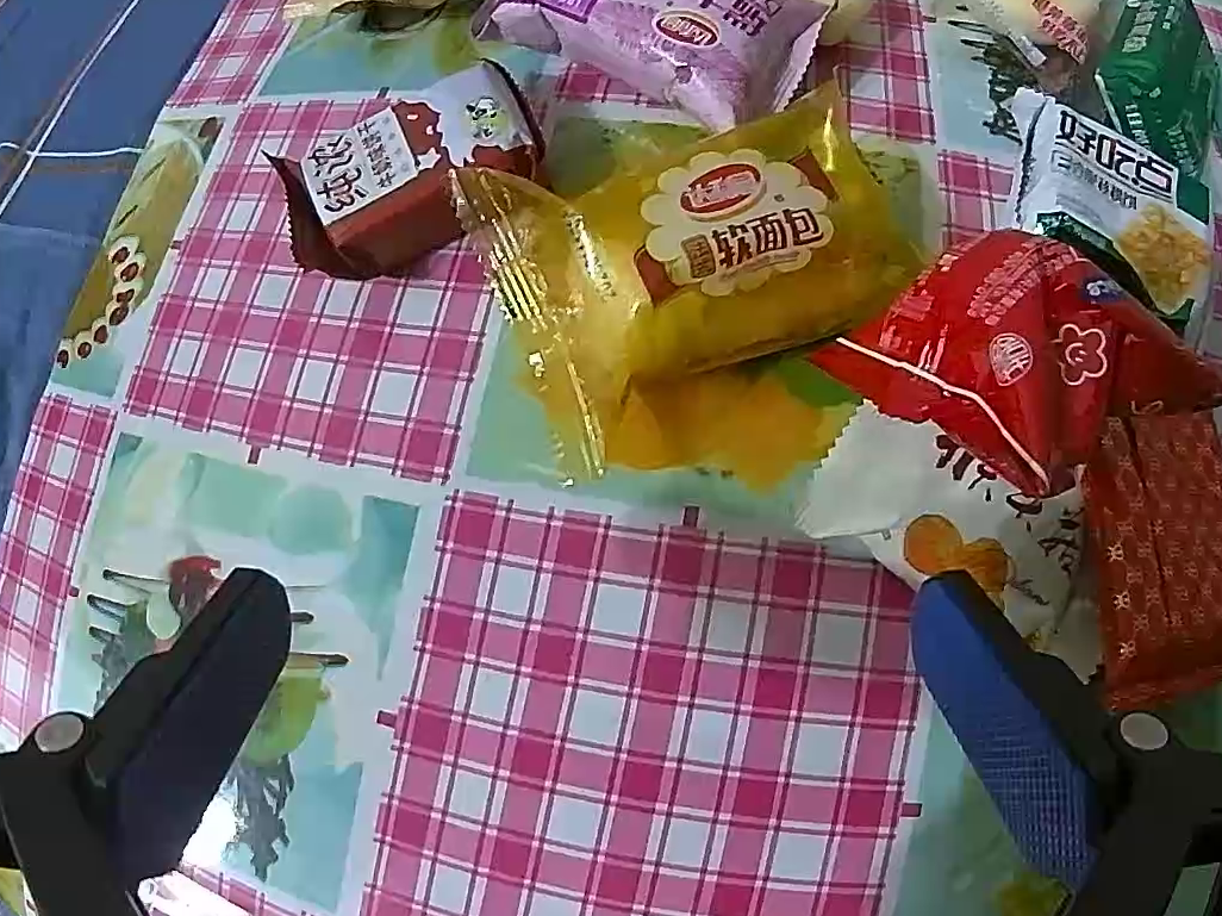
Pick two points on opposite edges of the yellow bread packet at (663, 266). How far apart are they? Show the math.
Actual span ≈ 8.7 cm
Opposite edges: (516, 327), (874, 180)
Span in pixels = √((874 − 516)² + (327 − 180)²) = 387 px
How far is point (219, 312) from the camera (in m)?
0.21
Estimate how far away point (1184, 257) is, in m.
0.15
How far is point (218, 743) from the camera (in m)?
0.07
